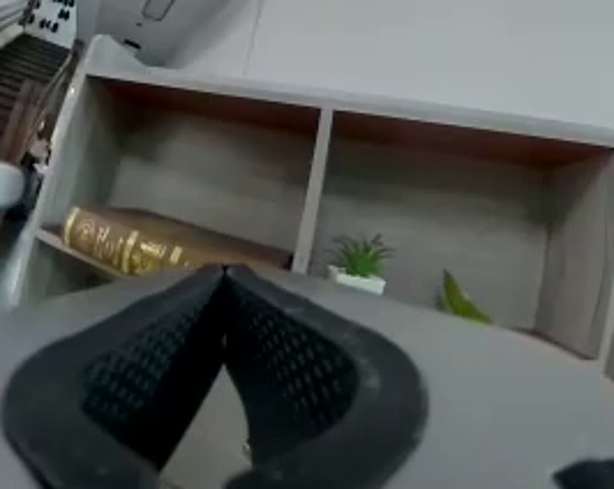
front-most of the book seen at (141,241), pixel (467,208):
the book seen at (141,241)
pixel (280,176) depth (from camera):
45.6 cm
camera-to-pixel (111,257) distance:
31.6 cm
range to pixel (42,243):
36.5 cm
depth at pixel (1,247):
196.4 cm
